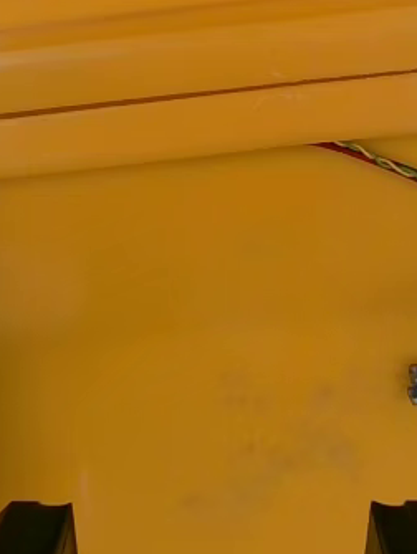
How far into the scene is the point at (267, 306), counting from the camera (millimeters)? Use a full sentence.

The distance between the lens and the point at (267, 306) is 249 mm.

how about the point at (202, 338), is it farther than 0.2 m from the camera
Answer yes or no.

yes

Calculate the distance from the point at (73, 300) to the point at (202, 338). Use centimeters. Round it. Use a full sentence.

Going straight from the point at (73, 300) to the point at (202, 338) covers 5 cm.

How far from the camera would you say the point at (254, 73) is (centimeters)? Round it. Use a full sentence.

Relative to the camera, the point at (254, 73) sits at a depth of 15 cm.

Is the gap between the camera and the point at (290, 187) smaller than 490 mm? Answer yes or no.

yes

